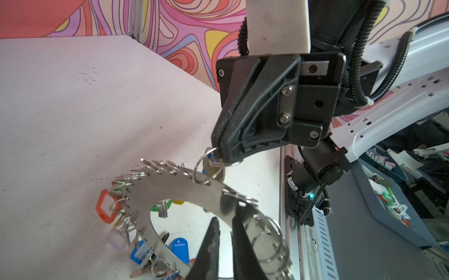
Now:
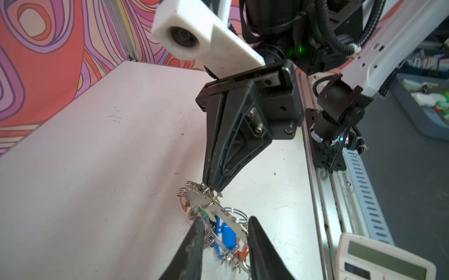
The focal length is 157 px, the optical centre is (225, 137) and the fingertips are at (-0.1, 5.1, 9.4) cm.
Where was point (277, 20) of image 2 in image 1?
[320, 34]
